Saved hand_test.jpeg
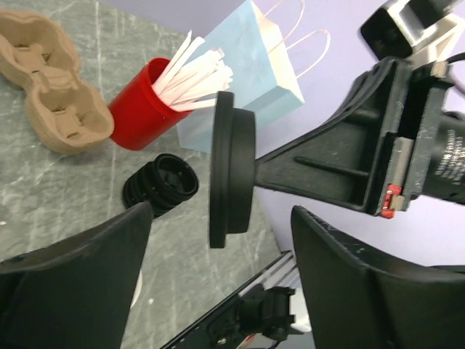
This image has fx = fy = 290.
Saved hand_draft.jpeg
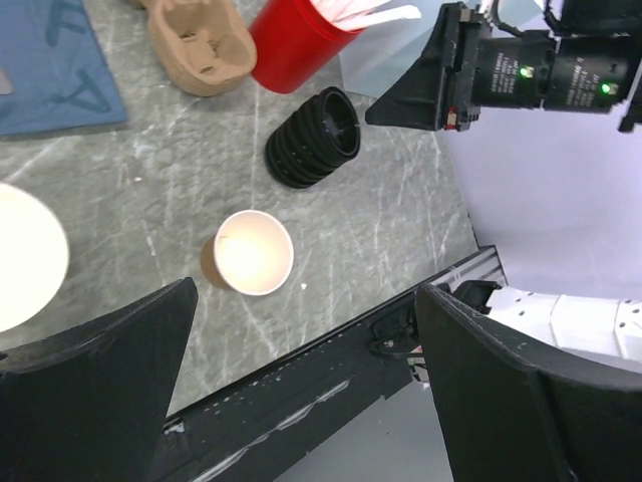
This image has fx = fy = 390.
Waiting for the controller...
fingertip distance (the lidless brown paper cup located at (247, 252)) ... 33.4 centimeters.
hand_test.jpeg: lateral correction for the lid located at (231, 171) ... Right: 0.6 centimeters.
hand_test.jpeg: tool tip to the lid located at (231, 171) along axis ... 1.6 centimeters.
